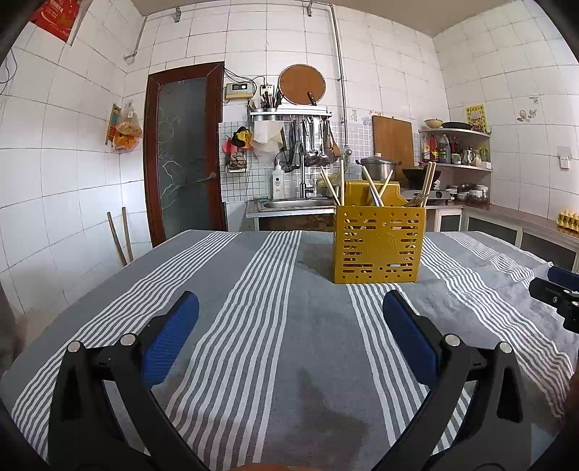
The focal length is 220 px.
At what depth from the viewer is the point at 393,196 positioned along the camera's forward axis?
0.387 meters

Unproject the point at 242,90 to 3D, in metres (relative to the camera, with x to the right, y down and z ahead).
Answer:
(-0.345, -1.032, 1.384)

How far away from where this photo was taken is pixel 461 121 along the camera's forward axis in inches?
62.88

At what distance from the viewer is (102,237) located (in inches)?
45.09

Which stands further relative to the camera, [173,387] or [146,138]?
[146,138]

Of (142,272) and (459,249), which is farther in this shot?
(459,249)

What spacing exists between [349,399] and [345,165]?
1.688 m

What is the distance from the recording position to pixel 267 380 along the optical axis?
0.168 m

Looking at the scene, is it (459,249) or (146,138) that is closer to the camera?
(459,249)

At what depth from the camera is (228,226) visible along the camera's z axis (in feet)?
5.408

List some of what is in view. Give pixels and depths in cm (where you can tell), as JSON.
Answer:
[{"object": "chopsticks", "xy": [373, 187], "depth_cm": 31.0}, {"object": "sink", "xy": [297, 205]}, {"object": "grey striped cloth", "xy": [253, 326], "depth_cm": 24.8}, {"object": "yellow basket", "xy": [378, 245], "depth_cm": 33.7}]

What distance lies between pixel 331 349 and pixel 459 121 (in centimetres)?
259.3

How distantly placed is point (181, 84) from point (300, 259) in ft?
5.703

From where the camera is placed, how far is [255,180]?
5.252 feet

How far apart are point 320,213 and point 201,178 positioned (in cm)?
97.4

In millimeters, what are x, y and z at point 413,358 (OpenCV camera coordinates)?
(50, 51, 68)

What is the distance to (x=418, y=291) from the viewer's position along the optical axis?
0.986 ft

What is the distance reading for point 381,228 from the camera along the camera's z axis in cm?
33.0
